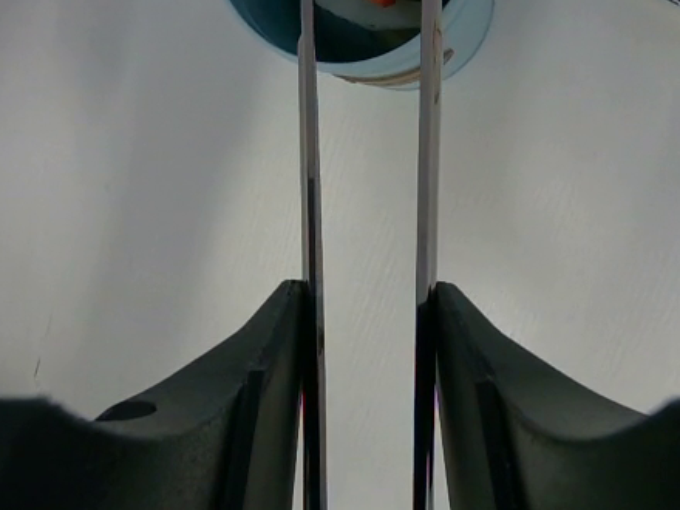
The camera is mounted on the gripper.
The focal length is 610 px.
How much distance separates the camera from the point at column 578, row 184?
0.350 m
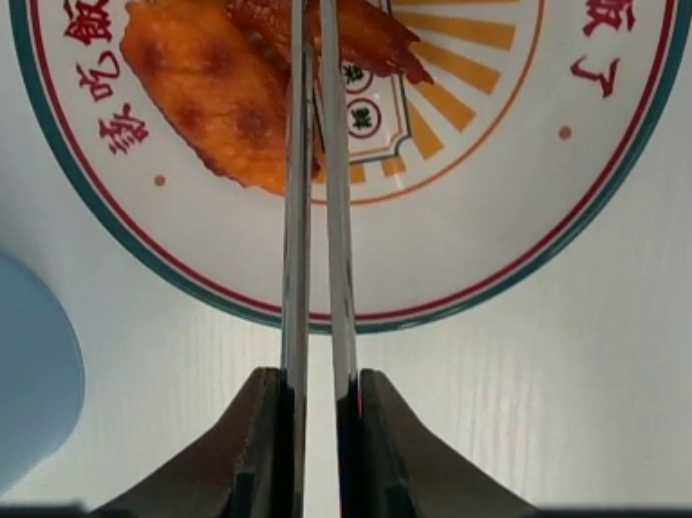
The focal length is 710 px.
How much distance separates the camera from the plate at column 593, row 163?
0.207 m
